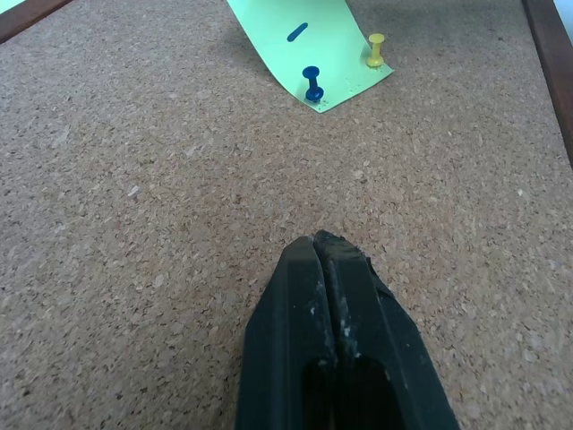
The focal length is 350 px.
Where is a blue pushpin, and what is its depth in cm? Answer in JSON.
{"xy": [313, 84], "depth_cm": 14.3}
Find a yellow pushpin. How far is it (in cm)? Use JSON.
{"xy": [376, 48], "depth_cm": 16.6}
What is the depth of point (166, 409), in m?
0.080
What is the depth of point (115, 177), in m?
0.121
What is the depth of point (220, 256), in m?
0.104
